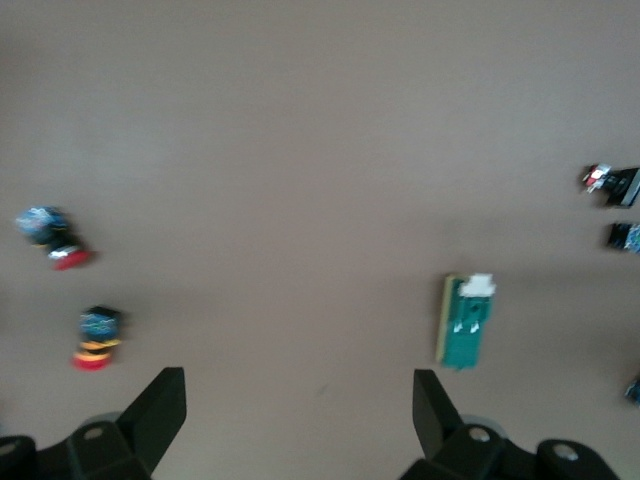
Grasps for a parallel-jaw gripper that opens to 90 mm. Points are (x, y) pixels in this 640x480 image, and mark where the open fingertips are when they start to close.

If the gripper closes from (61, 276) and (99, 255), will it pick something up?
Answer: No

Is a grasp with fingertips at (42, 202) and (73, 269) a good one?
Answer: Yes

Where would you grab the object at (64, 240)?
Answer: [[40, 248], [75, 226]]

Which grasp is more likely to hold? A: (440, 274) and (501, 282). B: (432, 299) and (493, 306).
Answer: B

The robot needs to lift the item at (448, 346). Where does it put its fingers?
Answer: [[430, 305], [494, 308]]

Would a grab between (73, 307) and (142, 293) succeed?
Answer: No

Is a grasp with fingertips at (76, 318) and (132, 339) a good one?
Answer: Yes

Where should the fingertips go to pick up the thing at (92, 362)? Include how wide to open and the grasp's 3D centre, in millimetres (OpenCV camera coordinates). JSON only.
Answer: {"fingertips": [[67, 342], [136, 330]], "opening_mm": 90, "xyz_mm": [-287, 120, 499]}

